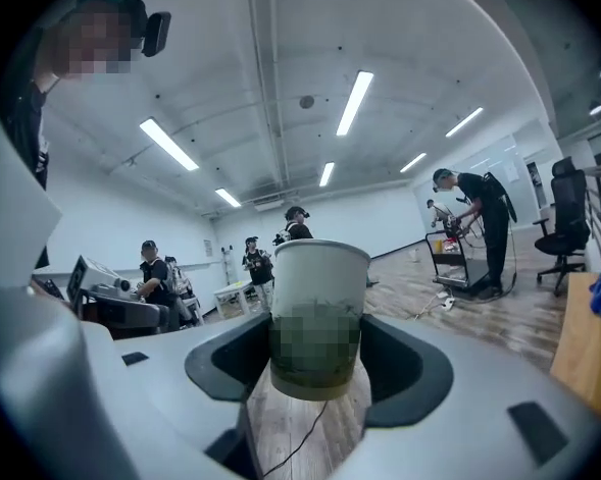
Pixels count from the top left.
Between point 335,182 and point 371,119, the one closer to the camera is point 371,119.
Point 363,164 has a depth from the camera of four hundred eighty-four centimetres.
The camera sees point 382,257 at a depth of five hundred fourteen centimetres.
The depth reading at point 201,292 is three hundred seventy centimetres.
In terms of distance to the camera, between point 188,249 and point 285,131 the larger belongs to point 188,249.
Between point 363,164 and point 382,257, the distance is three hundred forty-six centimetres.
